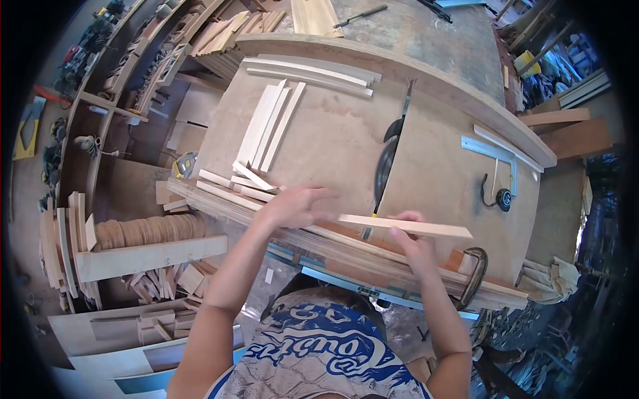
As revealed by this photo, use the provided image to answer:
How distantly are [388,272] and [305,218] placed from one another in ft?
0.71

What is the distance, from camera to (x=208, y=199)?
1.509ft

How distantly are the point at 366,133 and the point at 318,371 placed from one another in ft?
1.78

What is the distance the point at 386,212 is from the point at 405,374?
1.285ft

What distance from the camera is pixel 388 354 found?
0.939 ft

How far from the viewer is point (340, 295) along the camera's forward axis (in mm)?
629

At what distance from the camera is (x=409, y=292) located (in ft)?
1.72

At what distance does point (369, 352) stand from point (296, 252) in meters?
0.33

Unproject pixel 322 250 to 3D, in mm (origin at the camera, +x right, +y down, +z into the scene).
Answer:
(1, 86, 427)

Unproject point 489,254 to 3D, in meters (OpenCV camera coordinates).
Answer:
(0.535, 0.143, 0.475)

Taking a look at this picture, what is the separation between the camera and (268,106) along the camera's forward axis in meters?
0.53

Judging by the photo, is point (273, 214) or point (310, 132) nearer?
point (273, 214)

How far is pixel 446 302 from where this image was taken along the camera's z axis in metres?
0.30

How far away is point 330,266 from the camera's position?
462mm

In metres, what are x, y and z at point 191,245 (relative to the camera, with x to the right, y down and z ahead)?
(-0.866, 0.243, 1.142)

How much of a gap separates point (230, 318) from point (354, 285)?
359 mm

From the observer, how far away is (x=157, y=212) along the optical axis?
129.3 centimetres

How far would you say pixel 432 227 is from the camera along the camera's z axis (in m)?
0.33

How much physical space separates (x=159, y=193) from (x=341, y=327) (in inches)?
66.17

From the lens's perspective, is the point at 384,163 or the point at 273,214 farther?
the point at 384,163
